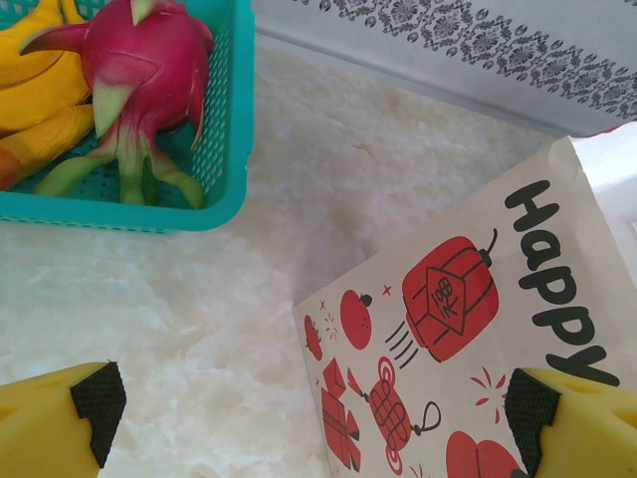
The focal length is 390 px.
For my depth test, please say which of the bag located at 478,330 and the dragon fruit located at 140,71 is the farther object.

the dragon fruit

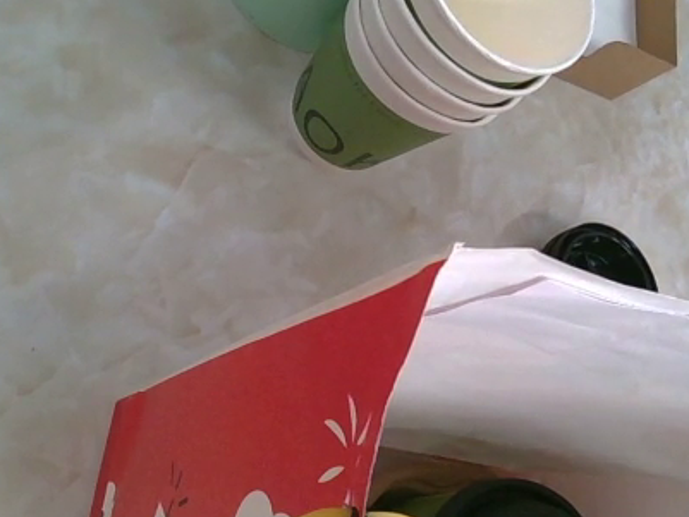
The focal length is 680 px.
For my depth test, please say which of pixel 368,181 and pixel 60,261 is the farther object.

pixel 368,181

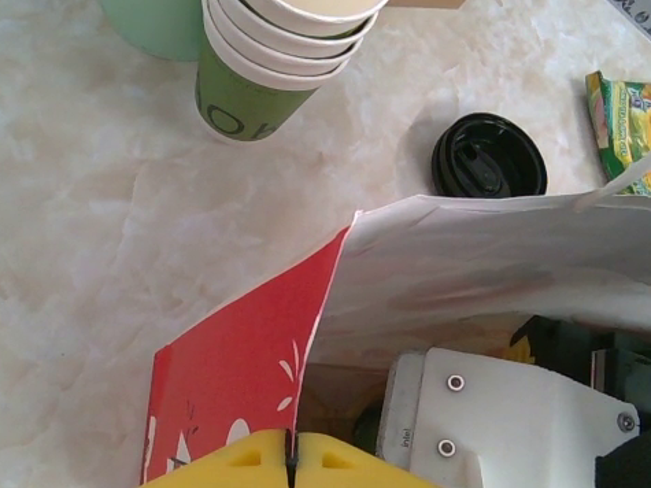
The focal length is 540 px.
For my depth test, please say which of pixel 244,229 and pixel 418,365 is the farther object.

pixel 244,229

